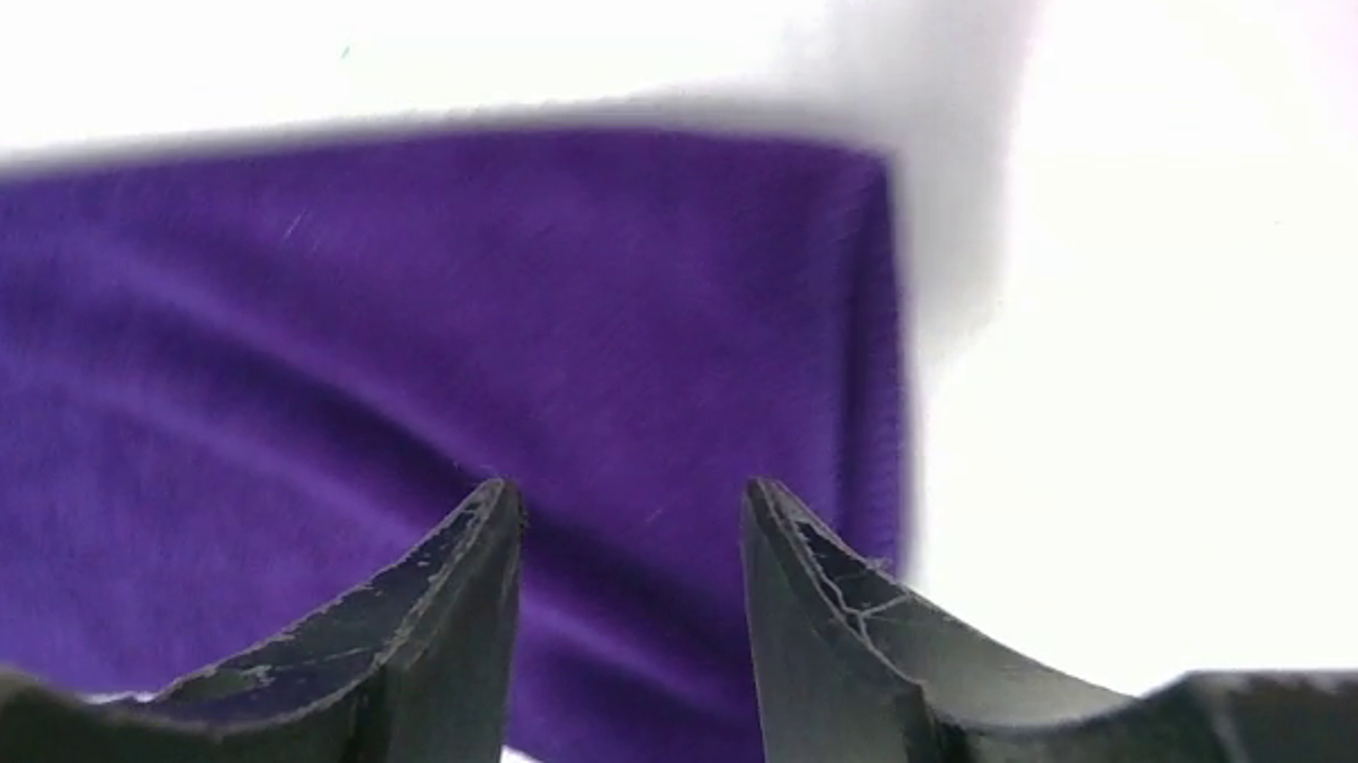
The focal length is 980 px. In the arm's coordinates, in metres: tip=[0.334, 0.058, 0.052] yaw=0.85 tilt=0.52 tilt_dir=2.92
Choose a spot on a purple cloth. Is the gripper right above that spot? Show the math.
Purple cloth: pixel (102, 396)
Spot straight below the gripper: (687, 385)
Offset right in the picture ≈ -0.139 m
Offset up in the picture ≈ -0.020 m
Picture right, in the arm's axes = (cos(yaw), sin(yaw)) = (cos(0.85), sin(0.85)) = (0.660, 0.751)
Picture up, in the arm's axes = (-sin(yaw), cos(yaw)) = (-0.751, 0.660)
Move = offset right · picture right + offset up · picture up = -0.139 · (0.660, 0.751) + (-0.020) · (-0.751, 0.660) = (-0.077, -0.118) m
Goal = tip + move = (0.334, 0.058) + (-0.077, -0.118) = (0.257, -0.060) m
Length of the move = √((-0.077)² + (-0.118)²) = 0.141 m
Lined up (within 0.02 m)? 0.141 ≥ 0.02, so no
